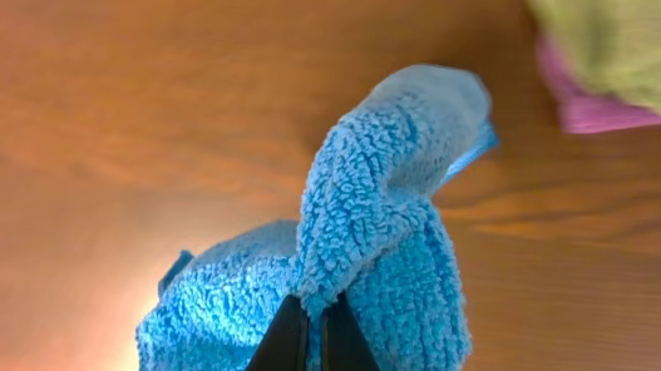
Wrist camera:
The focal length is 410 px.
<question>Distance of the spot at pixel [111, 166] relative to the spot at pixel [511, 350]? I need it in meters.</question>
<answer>0.364 meters</answer>
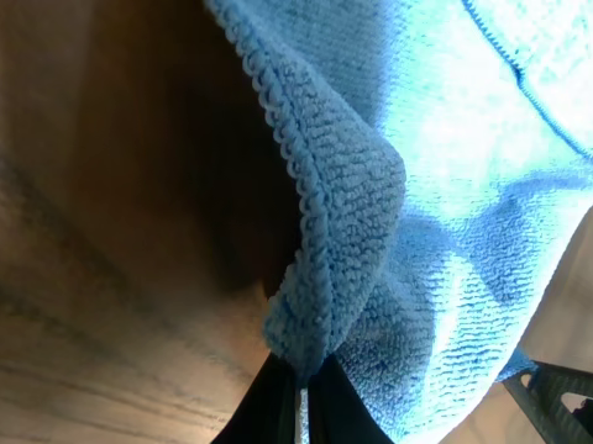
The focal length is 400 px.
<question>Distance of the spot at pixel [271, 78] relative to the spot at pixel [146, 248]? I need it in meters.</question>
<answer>0.047 meters</answer>
